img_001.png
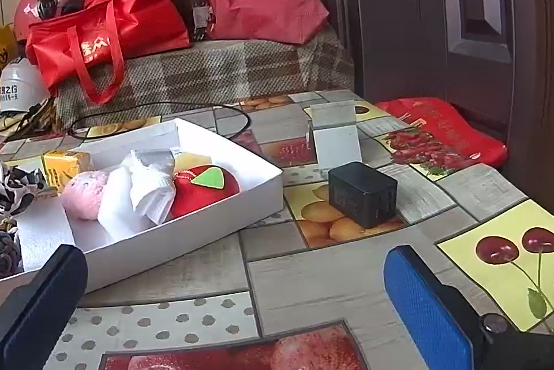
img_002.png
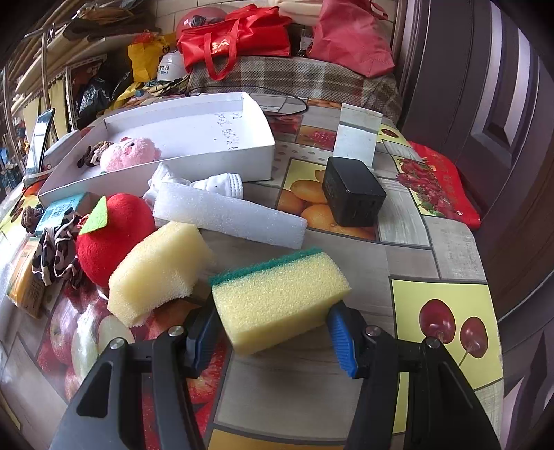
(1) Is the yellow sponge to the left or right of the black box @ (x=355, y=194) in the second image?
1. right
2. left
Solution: 2
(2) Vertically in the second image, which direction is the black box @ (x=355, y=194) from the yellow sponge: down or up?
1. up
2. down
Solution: 1
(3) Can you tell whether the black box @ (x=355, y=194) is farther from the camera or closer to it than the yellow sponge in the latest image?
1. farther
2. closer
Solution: 1
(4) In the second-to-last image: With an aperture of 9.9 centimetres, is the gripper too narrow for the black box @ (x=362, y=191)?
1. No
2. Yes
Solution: 1
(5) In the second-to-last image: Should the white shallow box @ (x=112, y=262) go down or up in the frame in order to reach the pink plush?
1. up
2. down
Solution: 1
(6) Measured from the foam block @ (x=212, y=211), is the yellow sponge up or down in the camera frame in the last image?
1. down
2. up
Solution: 1
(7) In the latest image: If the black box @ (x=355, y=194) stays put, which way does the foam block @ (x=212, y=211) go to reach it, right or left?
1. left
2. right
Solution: 2
